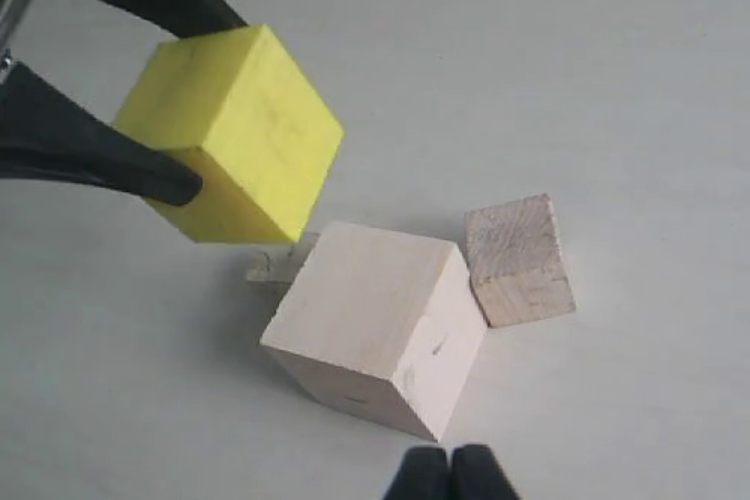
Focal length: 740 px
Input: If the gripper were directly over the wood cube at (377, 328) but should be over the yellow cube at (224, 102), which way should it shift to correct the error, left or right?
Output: left
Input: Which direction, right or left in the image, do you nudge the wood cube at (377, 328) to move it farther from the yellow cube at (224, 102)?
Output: right
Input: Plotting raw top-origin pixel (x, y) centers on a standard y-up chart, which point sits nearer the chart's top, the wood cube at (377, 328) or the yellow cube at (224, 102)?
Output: the wood cube
